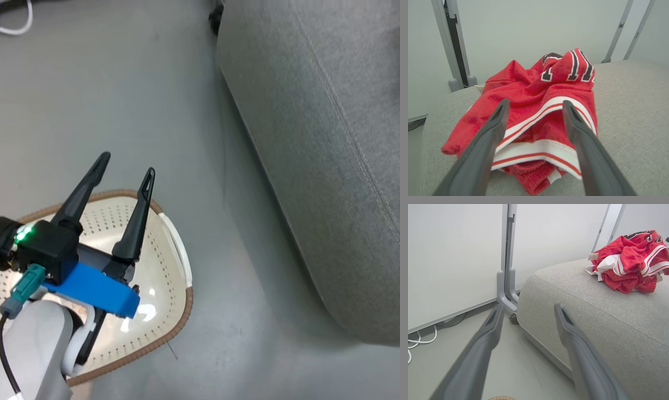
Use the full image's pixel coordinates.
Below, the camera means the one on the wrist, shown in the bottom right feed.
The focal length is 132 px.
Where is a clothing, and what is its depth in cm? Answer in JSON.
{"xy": [631, 261], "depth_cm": 31.6}
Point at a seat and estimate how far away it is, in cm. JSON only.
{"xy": [603, 317], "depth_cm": 31.5}
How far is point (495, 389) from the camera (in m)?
0.439
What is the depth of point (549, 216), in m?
0.748
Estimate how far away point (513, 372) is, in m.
0.498
